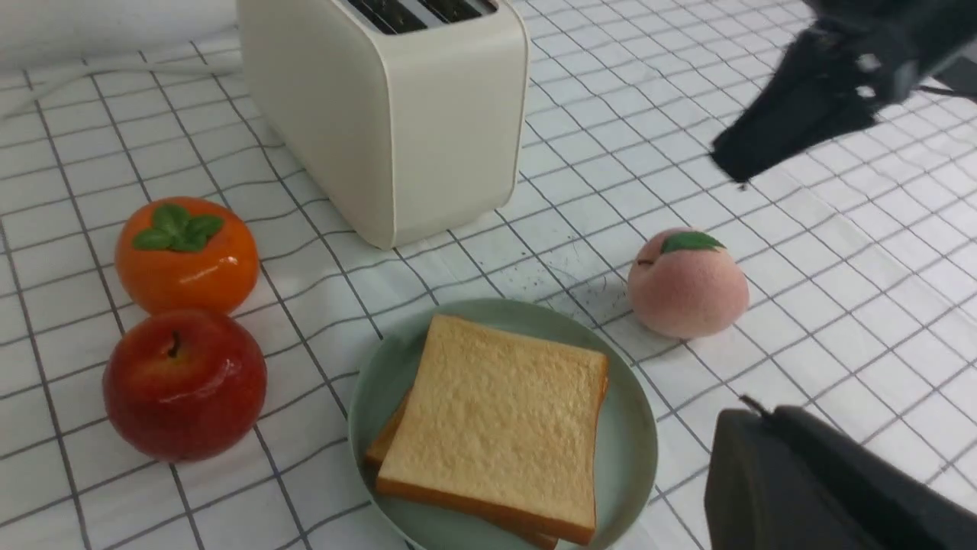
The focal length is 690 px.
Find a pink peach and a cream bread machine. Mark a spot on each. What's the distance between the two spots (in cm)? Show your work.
Pink peach: pixel (687, 283), depth ≈ 43.3 cm
Cream bread machine: pixel (397, 137), depth ≈ 41.3 cm
Offset in the image plane ≈ 19.9 cm
Depth offset = 43.3 - 41.3 = 2.0 cm
Straight-line distance = √(offset in the image plane² + depth offset²) = √(19.9² + 2.0²) = 20.0 cm
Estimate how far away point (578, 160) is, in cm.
61.9
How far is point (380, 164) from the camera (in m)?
0.43
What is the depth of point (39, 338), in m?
0.41
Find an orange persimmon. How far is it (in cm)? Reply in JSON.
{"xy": [187, 256], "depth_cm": 40.5}
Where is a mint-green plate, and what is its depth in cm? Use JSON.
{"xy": [633, 451], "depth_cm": 41.5}
